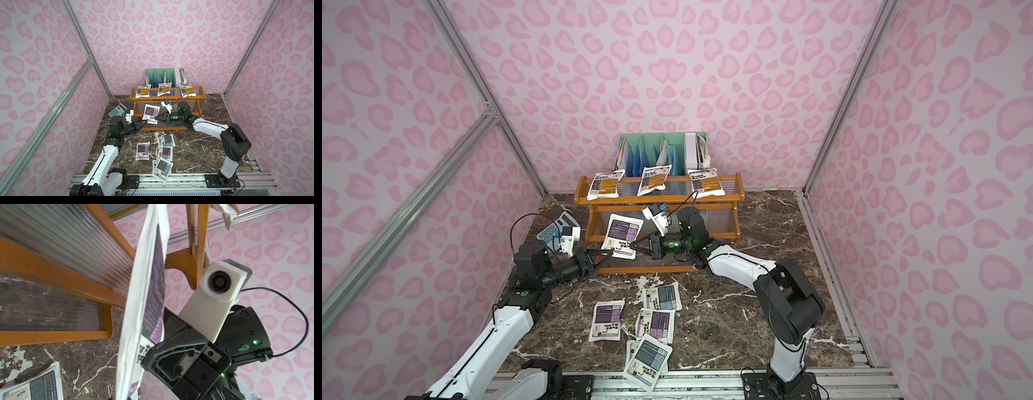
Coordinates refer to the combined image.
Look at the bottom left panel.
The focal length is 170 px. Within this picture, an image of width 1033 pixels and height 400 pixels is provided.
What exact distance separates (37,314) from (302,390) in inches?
36.34

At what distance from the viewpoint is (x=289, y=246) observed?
82.5cm

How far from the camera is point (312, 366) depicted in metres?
0.76

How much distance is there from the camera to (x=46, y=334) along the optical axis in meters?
0.27

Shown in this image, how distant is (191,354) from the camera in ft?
0.60

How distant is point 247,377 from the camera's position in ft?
2.58

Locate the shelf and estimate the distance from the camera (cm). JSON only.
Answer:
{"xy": [13, 262], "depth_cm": 9.7}

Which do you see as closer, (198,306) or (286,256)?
(198,306)

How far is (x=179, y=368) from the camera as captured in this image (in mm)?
178

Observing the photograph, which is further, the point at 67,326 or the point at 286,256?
the point at 286,256

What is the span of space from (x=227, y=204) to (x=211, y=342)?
13.6 centimetres

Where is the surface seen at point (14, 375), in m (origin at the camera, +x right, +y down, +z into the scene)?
(-0.216, 0.106, 0.219)

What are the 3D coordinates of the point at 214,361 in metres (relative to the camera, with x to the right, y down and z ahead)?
(0.057, 0.059, 0.195)

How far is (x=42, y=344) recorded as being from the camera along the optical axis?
281 mm

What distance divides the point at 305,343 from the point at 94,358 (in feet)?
2.57

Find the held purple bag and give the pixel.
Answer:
[148,294]

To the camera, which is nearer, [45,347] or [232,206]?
[232,206]

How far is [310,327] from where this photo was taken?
0.78 m

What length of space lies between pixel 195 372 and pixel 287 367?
752 millimetres
